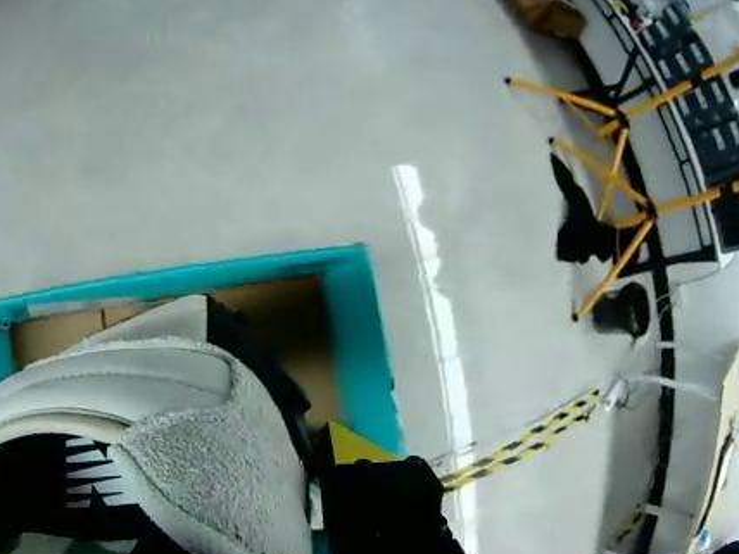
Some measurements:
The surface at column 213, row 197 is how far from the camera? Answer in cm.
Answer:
112 centimeters.
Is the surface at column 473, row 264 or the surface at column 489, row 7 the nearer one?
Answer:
The surface at column 473, row 264.
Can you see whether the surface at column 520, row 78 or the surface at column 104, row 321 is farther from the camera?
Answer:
The surface at column 520, row 78.
